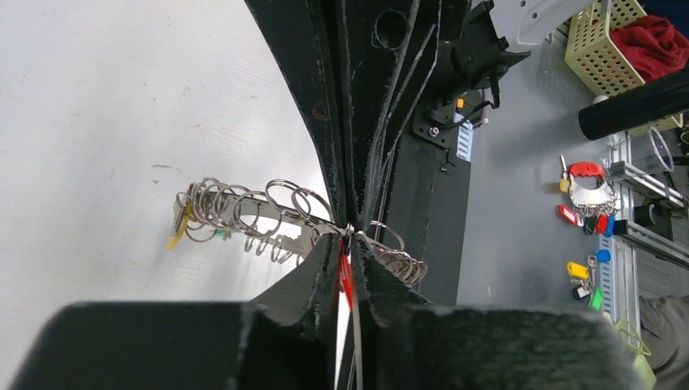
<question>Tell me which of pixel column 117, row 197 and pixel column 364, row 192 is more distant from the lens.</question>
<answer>pixel column 117, row 197</answer>
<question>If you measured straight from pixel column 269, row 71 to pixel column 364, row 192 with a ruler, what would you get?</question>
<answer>about 33.9 centimeters</answer>
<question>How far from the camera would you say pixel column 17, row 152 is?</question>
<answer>about 29.9 centimeters</answer>
